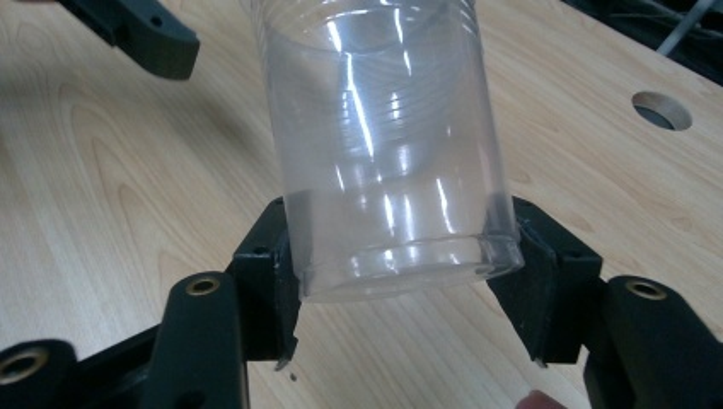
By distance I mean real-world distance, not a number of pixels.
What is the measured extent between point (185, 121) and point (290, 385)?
195mm

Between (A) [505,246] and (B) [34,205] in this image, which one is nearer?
(A) [505,246]

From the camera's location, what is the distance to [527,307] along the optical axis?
0.081 metres

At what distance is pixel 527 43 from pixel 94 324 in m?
0.410

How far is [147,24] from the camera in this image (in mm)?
103

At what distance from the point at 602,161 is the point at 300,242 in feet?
0.942

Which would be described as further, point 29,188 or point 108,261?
point 29,188

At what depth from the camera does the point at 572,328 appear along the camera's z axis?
7.4 cm

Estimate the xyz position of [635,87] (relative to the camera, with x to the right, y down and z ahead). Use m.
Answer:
(0.251, -0.106, 0.336)

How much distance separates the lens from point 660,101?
1.103 ft

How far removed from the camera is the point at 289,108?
78 millimetres

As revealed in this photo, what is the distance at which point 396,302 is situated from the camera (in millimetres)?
204

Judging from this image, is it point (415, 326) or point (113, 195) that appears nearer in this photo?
point (415, 326)

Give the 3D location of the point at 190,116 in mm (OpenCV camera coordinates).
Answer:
(-124, -64, 269)

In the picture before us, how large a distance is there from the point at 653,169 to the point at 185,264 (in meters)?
0.334

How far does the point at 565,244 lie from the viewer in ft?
0.243

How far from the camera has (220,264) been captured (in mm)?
208

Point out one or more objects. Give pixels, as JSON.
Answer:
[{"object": "single clear plastic cup", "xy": [387, 162]}]
